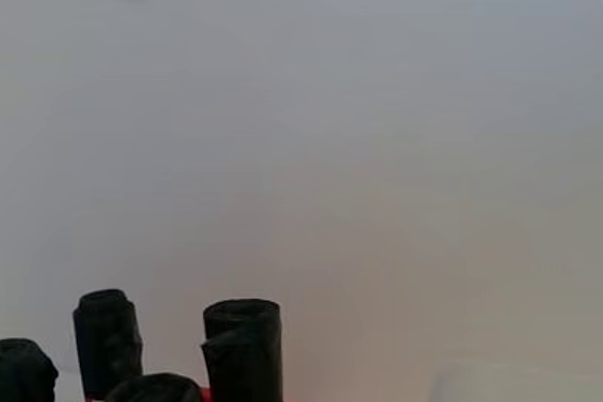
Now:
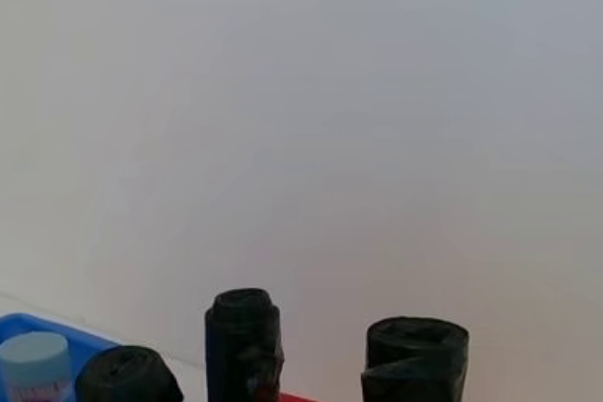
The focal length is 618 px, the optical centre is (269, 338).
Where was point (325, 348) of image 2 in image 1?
[187, 341]
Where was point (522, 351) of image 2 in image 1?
[342, 324]
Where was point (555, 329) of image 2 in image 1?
[363, 304]
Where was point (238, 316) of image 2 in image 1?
[100, 312]
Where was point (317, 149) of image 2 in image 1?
[161, 171]
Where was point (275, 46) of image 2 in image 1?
[116, 85]
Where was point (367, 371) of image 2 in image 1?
[206, 342]
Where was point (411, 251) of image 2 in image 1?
[247, 251]
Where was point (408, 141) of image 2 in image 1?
[234, 161]
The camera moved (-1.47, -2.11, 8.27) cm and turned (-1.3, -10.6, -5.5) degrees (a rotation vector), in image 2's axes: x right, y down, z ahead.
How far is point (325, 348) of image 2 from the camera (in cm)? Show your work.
Same point in image 1: (187, 341)
Lens distortion: small
Corrected for the turn = (187, 341) rotated by (1.3, 10.6, 5.5) degrees = (302, 325)
Shift in x = 302 - 325 = -23 px
Pixels from centre = 302 - 269 = 33 px
Depth = (focal length × move right - pixels from centre × move ahead) / shift = (618 × (-1.47) - 33 × 8.27) / (-23) = (-908.46 - 272.91) / (-23) = -1181.37 / (-23) = 51.4 cm
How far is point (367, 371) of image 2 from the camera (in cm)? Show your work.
Same point in image 1: (206, 342)
Lens distortion: small
Corrected for the turn = (206, 342) rotated by (1.3, 10.6, 5.5) degrees = (321, 327)
Shift in x = 321 - 367 = -46 px
Pixels from centre = 321 - 269 = 52 px
Depth = (focal length × move right - pixels from centre × move ahead) / shift = (618 × (-1.47) - 52 × 8.27) / (-46) = (-908.46 - 430.04) / (-46) = -1338.5 / (-46) = 29.1 cm
